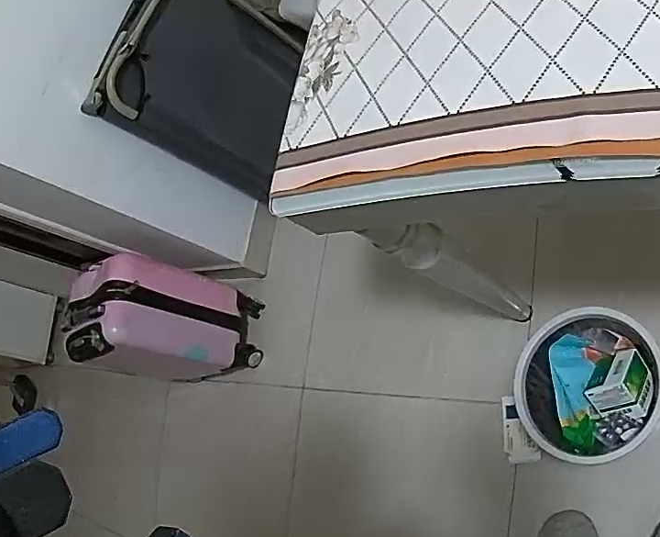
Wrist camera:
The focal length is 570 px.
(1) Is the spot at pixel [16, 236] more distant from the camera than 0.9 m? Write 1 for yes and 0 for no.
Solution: 1
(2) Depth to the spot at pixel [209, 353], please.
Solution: Roughly 1.47 m.
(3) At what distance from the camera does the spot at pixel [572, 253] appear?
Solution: Somewhere near 1.15 m.
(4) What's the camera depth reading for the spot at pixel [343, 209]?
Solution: The spot at pixel [343, 209] sits about 0.60 m away.
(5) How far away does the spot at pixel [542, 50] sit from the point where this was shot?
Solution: 0.50 m.
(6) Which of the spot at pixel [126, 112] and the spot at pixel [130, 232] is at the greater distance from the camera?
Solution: The spot at pixel [130, 232] is the more distant one.
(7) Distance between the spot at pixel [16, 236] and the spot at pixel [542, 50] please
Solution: I get 2.27 m.
